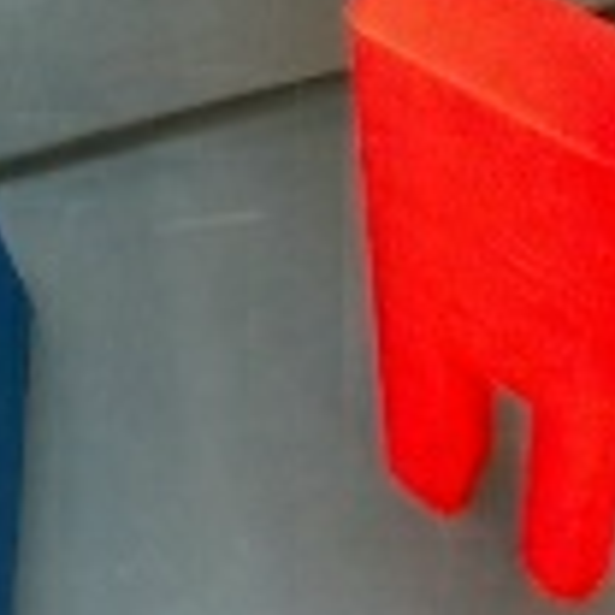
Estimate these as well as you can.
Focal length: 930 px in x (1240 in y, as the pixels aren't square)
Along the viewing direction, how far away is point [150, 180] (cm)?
26.6 cm from the camera.
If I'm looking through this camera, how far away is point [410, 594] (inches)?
7.9 in from the camera.
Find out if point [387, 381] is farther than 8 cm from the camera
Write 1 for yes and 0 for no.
1
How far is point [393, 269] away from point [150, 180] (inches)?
It comes to 4.7 in.
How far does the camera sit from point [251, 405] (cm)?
22.7 cm from the camera.
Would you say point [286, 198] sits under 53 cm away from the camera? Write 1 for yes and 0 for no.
1
